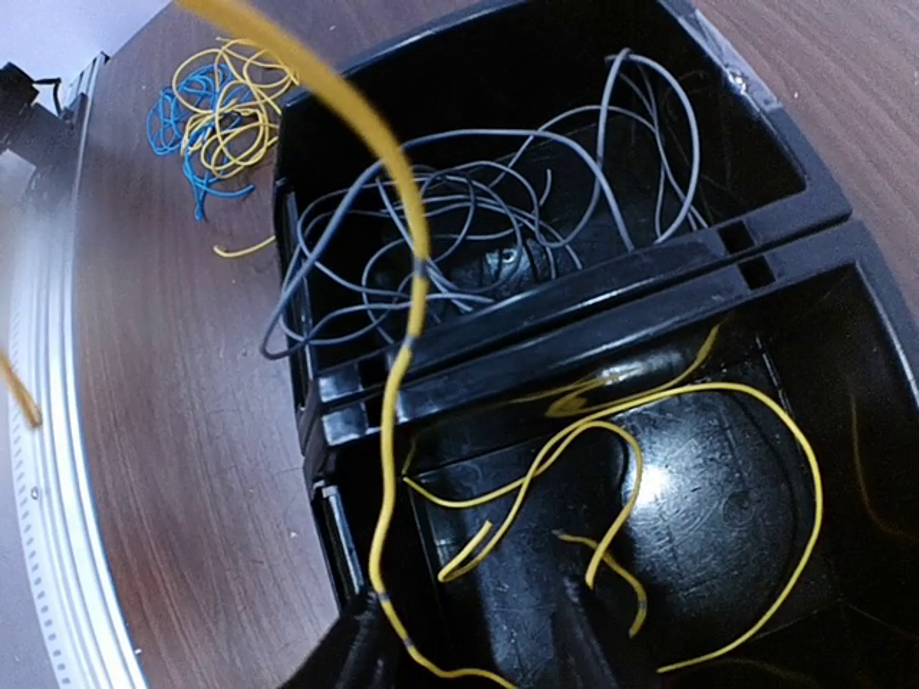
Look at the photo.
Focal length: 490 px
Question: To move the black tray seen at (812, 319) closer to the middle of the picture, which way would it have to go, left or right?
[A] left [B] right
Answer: A

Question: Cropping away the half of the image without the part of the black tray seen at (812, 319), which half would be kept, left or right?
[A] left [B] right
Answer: B

